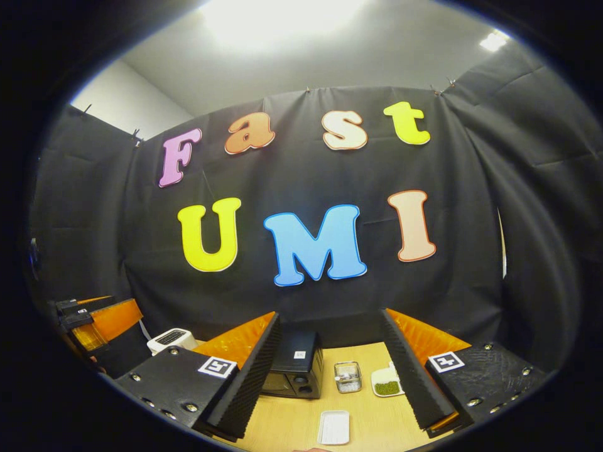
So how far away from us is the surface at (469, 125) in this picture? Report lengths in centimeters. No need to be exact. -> 59 cm
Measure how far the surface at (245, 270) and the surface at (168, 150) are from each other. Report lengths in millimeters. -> 831 mm
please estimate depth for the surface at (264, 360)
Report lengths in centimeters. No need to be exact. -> 9 cm
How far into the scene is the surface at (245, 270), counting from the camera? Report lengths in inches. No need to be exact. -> 29 in
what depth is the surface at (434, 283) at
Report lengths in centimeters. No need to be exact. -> 64 cm
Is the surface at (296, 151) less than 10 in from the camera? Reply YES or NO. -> NO
